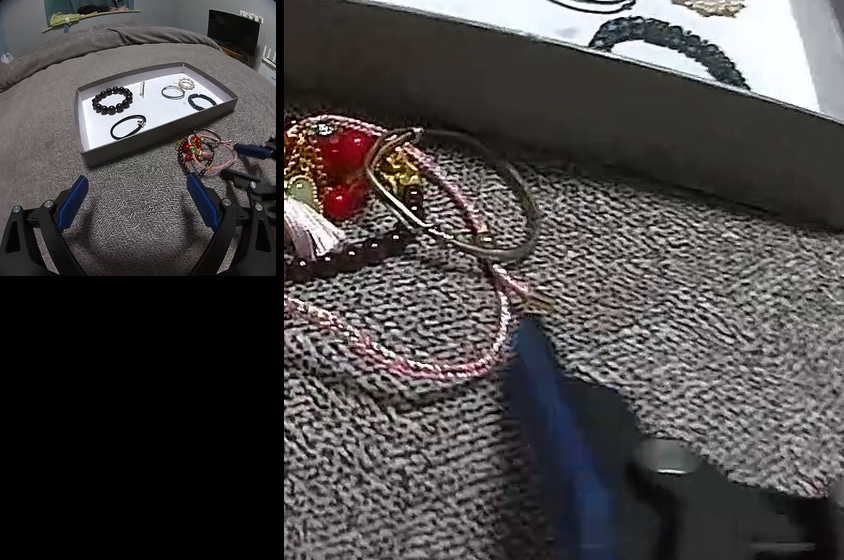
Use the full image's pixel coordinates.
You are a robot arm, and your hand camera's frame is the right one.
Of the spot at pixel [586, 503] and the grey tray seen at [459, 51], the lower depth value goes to the spot at pixel [586, 503].
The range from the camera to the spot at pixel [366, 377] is 5.1 in.
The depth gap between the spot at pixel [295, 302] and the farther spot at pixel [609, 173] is 2.0 in.
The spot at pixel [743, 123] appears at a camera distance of 6.4 in.
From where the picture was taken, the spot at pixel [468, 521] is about 4.8 in away.
